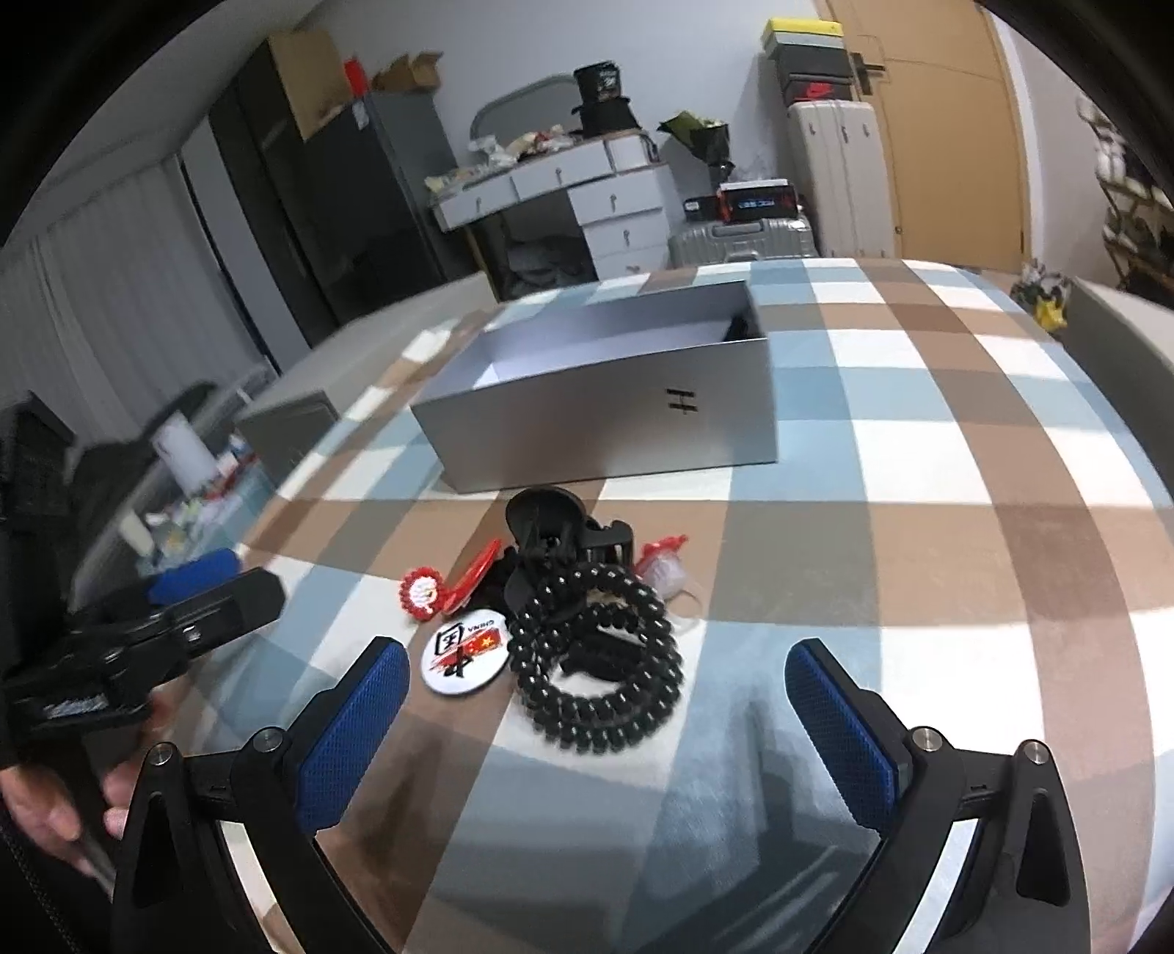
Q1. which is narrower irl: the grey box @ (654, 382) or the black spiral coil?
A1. the black spiral coil

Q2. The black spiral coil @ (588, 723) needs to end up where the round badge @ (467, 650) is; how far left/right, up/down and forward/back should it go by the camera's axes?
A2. 50 millimeters left, 11 millimeters up, 39 millimeters forward

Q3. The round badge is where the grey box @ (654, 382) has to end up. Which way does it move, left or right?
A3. left

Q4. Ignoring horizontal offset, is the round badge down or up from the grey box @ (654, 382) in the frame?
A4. down

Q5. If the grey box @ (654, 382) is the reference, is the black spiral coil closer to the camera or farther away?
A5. closer

